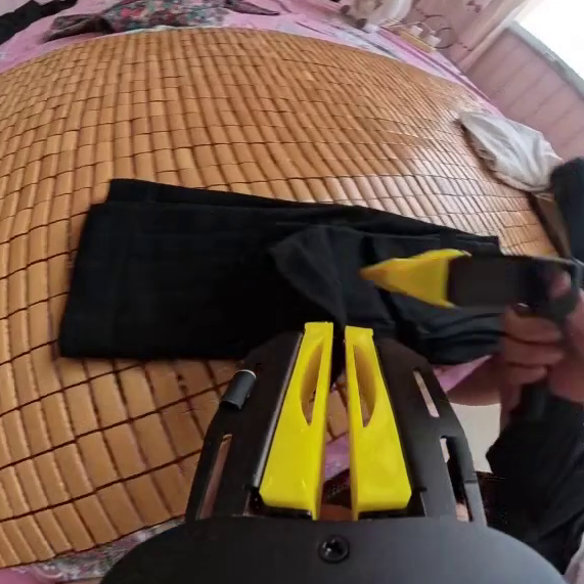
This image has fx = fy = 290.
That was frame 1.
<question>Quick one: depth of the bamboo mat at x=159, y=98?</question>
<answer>Estimated at 0.349 m.</answer>
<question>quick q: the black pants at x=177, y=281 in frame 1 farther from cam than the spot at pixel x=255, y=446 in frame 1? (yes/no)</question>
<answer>Yes.</answer>
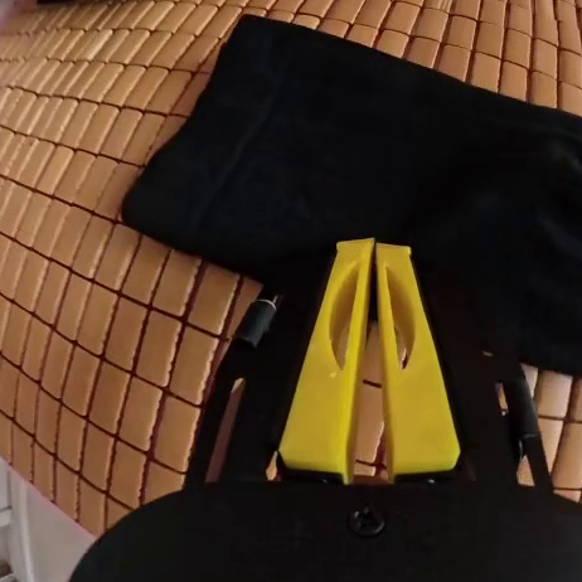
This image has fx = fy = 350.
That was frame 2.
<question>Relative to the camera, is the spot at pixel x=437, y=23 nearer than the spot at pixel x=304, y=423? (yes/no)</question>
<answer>No.</answer>
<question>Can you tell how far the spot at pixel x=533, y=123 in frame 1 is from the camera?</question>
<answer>The camera is 1.047 m from the spot at pixel x=533, y=123 in frame 1.</answer>
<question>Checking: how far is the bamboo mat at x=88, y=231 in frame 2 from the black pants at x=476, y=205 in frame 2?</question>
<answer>Approximately 0.240 m.</answer>
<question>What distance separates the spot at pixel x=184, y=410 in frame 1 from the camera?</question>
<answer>0.201 m from the camera.</answer>
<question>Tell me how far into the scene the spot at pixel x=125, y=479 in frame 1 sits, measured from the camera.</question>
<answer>Estimated at 0.166 m.</answer>
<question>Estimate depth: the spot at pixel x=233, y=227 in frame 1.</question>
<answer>It's about 0.271 m away.</answer>
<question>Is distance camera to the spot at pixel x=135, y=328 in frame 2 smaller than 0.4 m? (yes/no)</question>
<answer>Yes.</answer>
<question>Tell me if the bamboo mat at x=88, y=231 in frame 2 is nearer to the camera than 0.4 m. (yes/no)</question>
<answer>Yes.</answer>
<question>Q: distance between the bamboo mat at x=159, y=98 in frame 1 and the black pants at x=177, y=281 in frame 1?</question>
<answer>roughly 0.310 m</answer>
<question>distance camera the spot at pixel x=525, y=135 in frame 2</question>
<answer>Roughly 0.166 m.</answer>
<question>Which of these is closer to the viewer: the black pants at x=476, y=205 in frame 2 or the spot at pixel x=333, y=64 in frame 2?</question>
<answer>The black pants at x=476, y=205 in frame 2 is nearer the lens.</answer>
